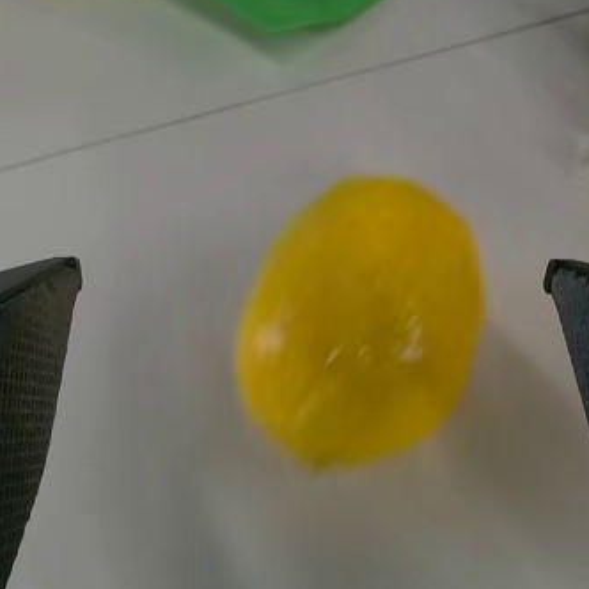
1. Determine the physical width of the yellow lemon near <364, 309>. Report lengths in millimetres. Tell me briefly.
The breadth of the yellow lemon near <364, 309> is about 52mm.
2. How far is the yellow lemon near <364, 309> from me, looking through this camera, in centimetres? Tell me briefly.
The yellow lemon near <364, 309> has a depth from the camera of 14.9cm.
